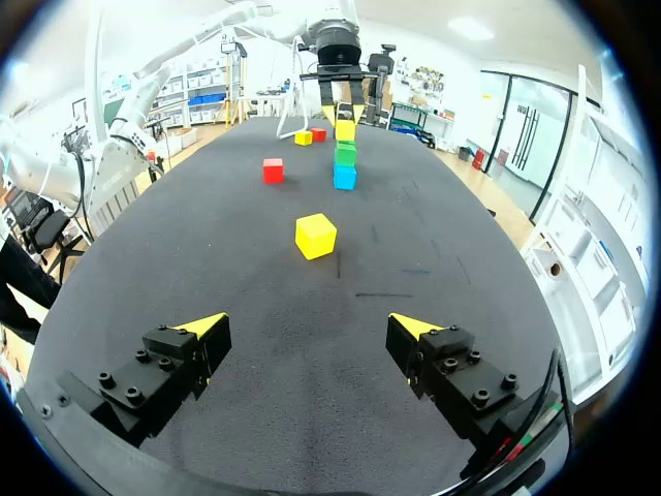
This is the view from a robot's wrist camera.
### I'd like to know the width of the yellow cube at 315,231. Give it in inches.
1.7 in

